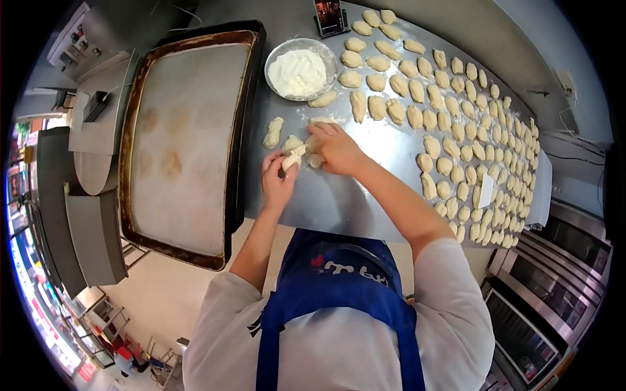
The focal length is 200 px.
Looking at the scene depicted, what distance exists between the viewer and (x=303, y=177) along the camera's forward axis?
559mm

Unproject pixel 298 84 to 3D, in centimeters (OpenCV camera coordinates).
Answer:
(-4.1, -29.6, 48.4)

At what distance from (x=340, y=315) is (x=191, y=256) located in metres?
0.427

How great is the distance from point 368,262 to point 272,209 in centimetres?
27.6

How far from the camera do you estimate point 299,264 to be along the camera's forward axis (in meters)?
0.519

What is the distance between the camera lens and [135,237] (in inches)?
17.27

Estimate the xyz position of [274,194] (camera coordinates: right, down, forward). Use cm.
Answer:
(-8.3, 0.2, 42.5)

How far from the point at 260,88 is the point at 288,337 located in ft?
1.964

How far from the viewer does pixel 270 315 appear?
0.232 metres

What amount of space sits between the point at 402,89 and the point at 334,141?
11.15 inches

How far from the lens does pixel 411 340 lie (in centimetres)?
16.7

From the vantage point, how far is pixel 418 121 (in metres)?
0.507

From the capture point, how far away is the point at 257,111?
537 millimetres

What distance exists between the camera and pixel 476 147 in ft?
1.713

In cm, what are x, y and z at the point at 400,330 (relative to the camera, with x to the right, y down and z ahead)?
(10.7, 16.8, 18.5)

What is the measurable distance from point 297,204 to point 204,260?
1.005 feet

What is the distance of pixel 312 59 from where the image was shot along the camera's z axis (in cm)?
46.9
